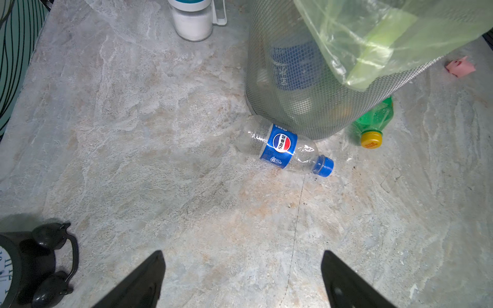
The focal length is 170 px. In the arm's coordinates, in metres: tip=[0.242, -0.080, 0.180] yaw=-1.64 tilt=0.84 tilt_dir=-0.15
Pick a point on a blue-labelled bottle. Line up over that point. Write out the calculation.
Blue-labelled bottle: pixel (282, 146)
Where the gripper would land: (230, 241)
Gap right in the picture ≈ 0.074 m
Gap up in the picture ≈ 0.120 m
Picture right, in the arm's axes = (cos(yaw), sin(yaw)) = (cos(-1.64), sin(-1.64)) = (-0.069, -0.998)
Picture up, in the arm's axes = (-sin(yaw), cos(yaw)) = (0.998, -0.069)
Move = gap right × picture right + gap up × picture up = 0.074 × (-0.069, -0.998) + 0.120 × (0.998, -0.069) = (0.115, -0.082) m
Goal = tip + move = (0.242, -0.080) + (0.115, -0.082) = (0.357, -0.162) m
Length of the move = √(0.115² + (-0.082)²) = 0.141 m
Lined up to begin with (within 0.02 m)? 0.141 ≥ 0.02, so no
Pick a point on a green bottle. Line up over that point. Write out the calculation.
Green bottle: pixel (373, 124)
Where the gripper would land: (230, 241)
Gap right in the picture ≈ 0.247 m
Gap up in the picture ≈ 0.173 m
Picture right, in the arm's axes = (cos(yaw), sin(yaw)) = (cos(-1.64), sin(-1.64)) = (-0.069, -0.998)
Picture up, in the arm's axes = (-sin(yaw), cos(yaw)) = (0.998, -0.069)
Move = gap right × picture right + gap up × picture up = 0.247 × (-0.069, -0.998) + 0.173 × (0.998, -0.069) = (0.156, -0.258) m
Goal = tip + move = (0.242, -0.080) + (0.156, -0.258) = (0.398, -0.338) m
Length of the move = √(0.156² + (-0.258)²) = 0.301 m
Lined up to begin with (within 0.02 m)? 0.301 ≥ 0.02, so no
